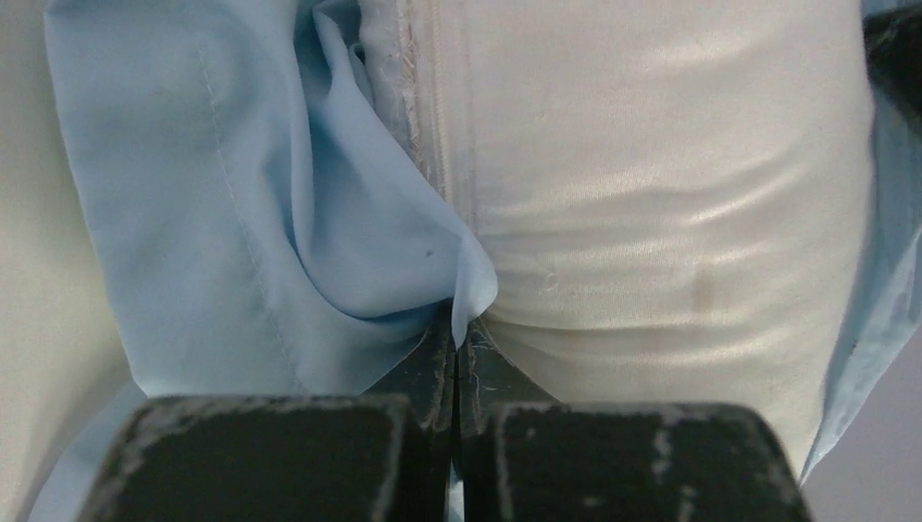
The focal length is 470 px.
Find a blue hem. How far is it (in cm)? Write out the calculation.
Location: (250, 219)
Opposite edges: (89, 232), (393, 139)
Span in the image = sqrt((393 - 89)^2 + (232 - 139)^2) = 318 px
Actual span: about 8.5 cm
Depth = focal length * actual span / span in the image = 470 * 8.5 / 318 = 12.6 cm
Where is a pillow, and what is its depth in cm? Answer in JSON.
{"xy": [652, 197], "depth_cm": 14.8}
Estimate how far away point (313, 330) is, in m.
0.132
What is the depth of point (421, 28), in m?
0.123
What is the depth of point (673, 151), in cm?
14.7
